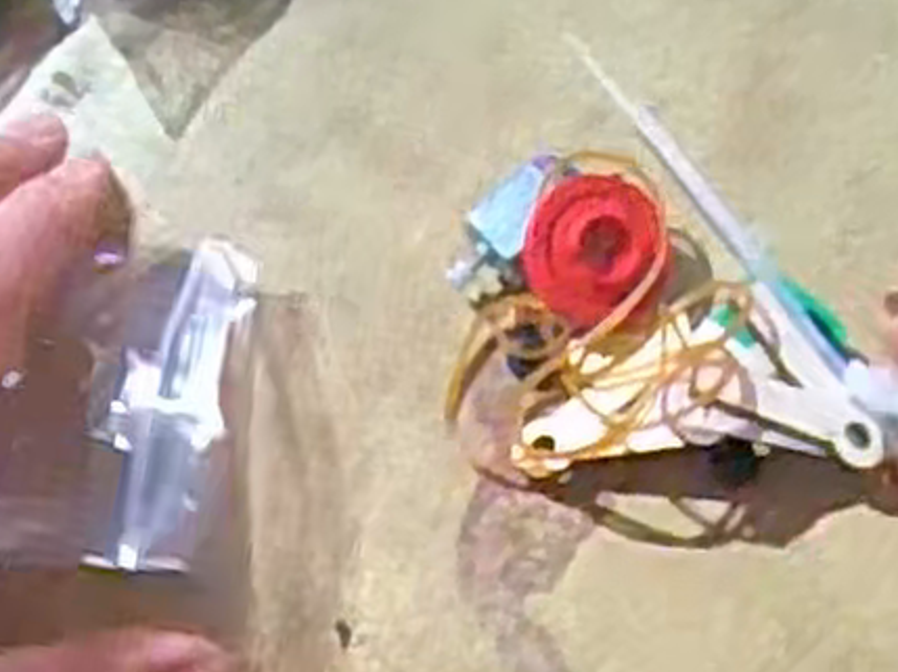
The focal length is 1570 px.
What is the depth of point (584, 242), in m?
0.336
